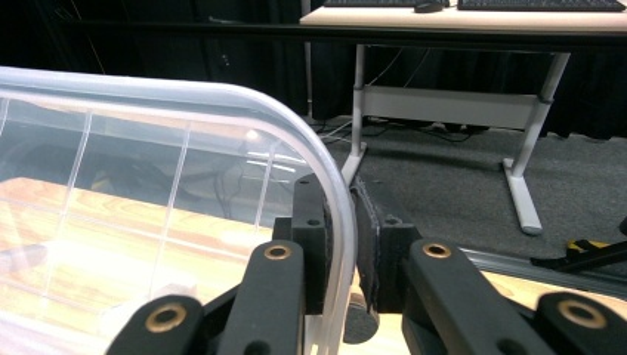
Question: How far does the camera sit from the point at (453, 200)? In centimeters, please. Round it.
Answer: roughly 142 centimeters

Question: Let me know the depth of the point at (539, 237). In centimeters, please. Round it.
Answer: roughly 123 centimeters

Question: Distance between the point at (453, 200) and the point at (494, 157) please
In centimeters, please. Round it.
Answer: roughly 45 centimeters

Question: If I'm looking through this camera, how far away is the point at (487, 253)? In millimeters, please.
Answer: roughly 1168 millimeters

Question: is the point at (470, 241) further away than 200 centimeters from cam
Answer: no

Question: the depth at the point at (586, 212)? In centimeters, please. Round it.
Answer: roughly 133 centimeters

